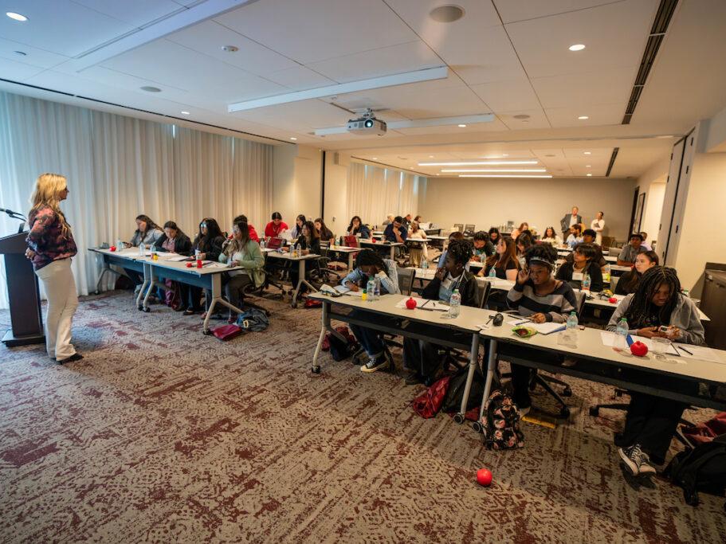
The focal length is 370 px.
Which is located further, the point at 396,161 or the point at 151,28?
the point at 396,161

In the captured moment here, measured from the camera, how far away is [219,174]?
8061mm

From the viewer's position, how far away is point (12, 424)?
263 cm

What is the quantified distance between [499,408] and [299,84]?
13.1ft

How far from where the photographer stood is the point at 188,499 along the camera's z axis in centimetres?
203

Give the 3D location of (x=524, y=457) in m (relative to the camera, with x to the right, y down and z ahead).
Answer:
(1.09, 1.25, 2.48)

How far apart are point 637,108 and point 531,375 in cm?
387

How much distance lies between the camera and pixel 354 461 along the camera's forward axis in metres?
2.37

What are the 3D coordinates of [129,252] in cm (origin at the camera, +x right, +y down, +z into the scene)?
(-358, -30, 563)

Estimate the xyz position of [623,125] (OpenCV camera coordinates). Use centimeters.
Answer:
(397, -223, 561)

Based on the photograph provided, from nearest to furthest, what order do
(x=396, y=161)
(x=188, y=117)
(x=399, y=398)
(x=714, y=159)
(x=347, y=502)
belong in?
(x=347, y=502)
(x=399, y=398)
(x=714, y=159)
(x=188, y=117)
(x=396, y=161)

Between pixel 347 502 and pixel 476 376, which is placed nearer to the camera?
pixel 347 502

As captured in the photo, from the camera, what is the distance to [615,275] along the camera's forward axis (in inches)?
253

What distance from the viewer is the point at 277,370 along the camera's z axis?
360 cm

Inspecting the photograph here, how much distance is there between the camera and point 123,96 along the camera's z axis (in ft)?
16.6

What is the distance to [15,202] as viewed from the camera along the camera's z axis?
5.30m

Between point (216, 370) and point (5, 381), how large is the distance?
174 centimetres

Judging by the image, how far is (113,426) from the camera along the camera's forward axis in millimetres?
2650

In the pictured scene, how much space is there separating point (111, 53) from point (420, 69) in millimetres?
2945

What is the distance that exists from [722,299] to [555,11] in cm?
412

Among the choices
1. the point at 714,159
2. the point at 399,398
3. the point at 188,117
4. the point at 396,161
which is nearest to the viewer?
the point at 399,398

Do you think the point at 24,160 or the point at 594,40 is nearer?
the point at 594,40

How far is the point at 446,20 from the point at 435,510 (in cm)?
313
